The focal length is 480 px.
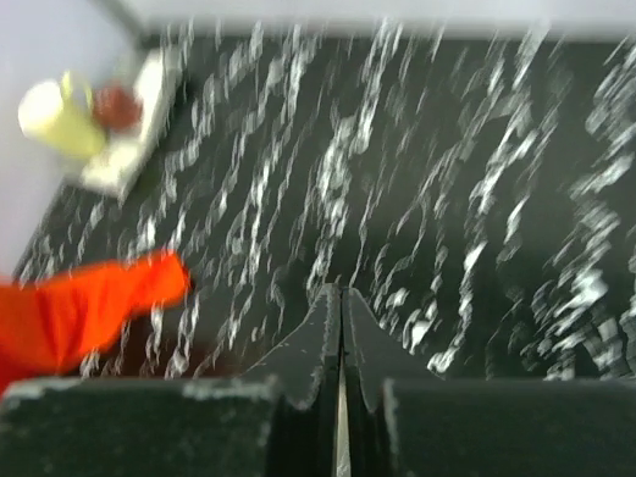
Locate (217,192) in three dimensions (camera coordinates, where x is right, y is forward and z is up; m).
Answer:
(-0.145, 0.707, 0.068)

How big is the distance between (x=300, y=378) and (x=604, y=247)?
1.681 ft

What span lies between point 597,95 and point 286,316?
46.2cm

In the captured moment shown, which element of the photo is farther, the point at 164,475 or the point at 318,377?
the point at 318,377

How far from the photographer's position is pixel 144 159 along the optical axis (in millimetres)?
788

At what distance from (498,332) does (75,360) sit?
1.816ft

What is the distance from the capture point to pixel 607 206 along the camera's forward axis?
1.644 ft

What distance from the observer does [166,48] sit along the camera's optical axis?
2.845 ft

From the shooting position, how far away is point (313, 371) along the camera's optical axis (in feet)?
0.27

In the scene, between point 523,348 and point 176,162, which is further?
point 176,162

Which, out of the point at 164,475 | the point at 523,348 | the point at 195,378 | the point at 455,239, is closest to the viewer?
the point at 164,475

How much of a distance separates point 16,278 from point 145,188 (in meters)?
0.26

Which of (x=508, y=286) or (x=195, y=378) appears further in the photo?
(x=195, y=378)

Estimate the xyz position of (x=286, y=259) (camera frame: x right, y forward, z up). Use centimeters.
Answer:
(-4.1, 62.6, -2.7)

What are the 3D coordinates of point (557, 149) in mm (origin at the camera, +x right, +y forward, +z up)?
(281, 543, 105)

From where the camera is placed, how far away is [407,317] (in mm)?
541

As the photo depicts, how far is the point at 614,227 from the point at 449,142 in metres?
0.21

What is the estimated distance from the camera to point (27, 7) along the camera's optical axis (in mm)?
786

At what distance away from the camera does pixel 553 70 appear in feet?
1.90

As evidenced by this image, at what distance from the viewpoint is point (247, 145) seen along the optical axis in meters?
0.72

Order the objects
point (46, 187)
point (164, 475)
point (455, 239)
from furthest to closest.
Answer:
point (46, 187)
point (455, 239)
point (164, 475)

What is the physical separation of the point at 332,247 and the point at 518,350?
249mm

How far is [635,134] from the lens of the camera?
0.52m
